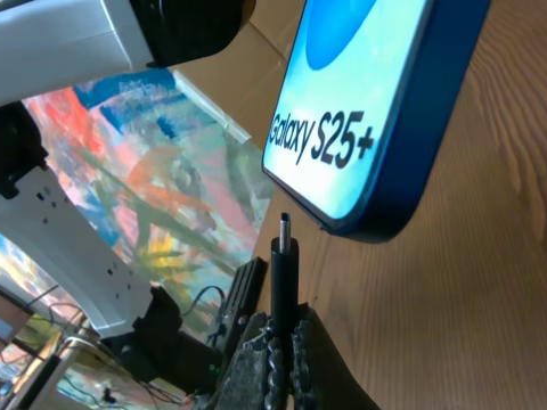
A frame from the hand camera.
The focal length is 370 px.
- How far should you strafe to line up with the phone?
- right 15 mm
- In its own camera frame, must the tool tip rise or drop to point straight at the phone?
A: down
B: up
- B
